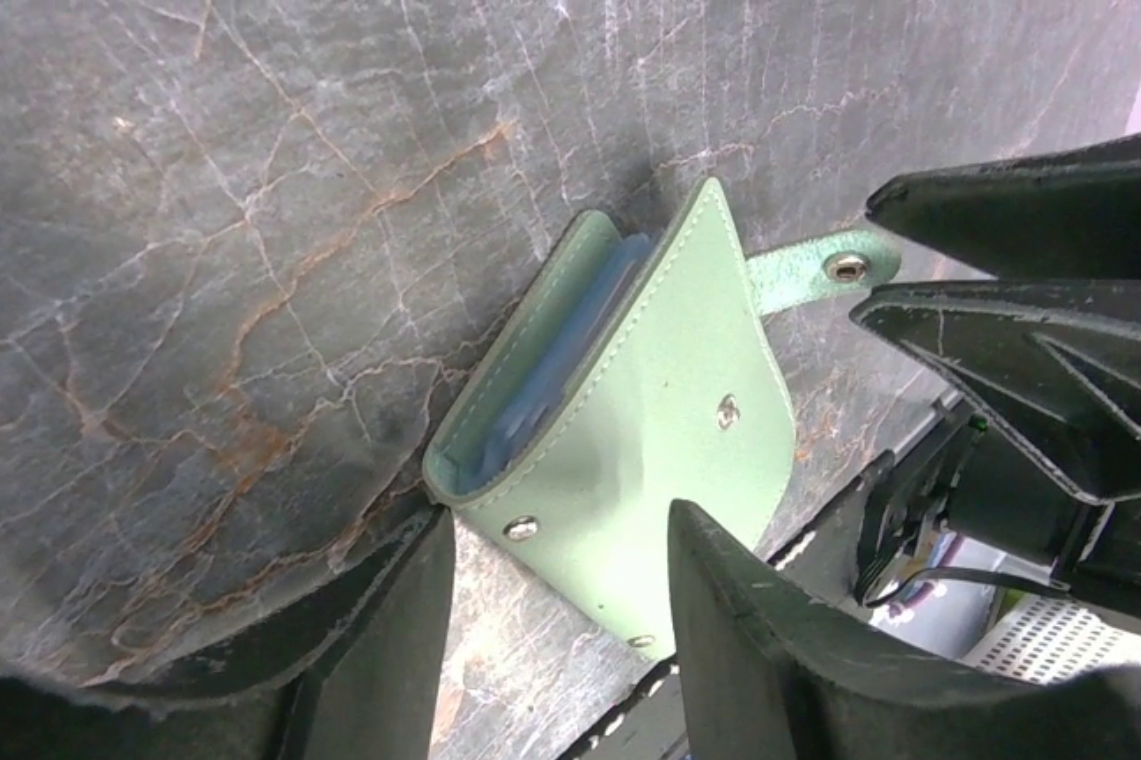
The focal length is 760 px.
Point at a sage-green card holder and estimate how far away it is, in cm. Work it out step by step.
Pixel: (669, 430)
Endpoints: (538, 572), (746, 261)
Size in pixels = √((746 - 538)² + (572 - 261)²) = 374 px
Real size ≈ 8.0 cm
Distance = focal length × real size / size in pixels = 760 × 8.0 / 374 = 16.3 cm
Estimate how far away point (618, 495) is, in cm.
15.6
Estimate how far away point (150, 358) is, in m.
0.102
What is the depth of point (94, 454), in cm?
10.0
